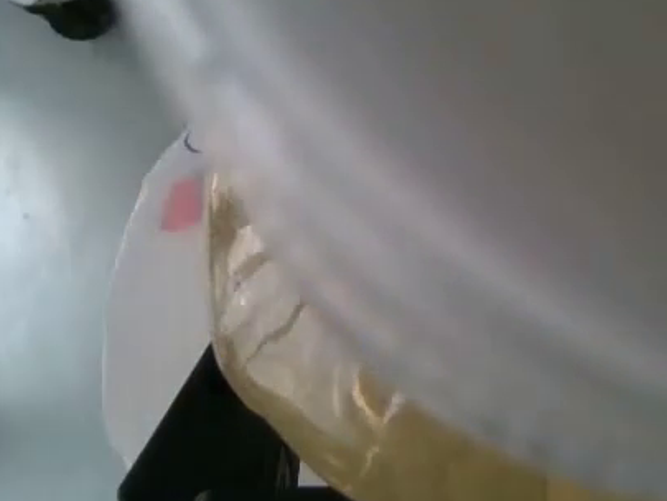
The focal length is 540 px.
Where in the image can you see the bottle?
(371, 440)

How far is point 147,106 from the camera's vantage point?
155.3 centimetres

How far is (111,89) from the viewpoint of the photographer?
1635mm

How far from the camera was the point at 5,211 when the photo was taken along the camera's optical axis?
5.603 feet

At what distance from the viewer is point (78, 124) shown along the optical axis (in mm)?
1660

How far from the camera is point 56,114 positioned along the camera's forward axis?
5.633 feet

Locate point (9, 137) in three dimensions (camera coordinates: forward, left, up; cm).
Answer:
(178.9, 97.7, 34.3)

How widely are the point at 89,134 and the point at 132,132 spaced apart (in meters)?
0.162

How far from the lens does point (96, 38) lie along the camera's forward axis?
171.8cm

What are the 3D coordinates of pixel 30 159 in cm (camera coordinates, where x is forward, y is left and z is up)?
(171.9, 88.1, 26.8)

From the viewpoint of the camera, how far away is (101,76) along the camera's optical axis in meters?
1.668

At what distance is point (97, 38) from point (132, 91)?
0.867ft

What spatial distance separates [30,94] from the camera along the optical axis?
5.888 ft
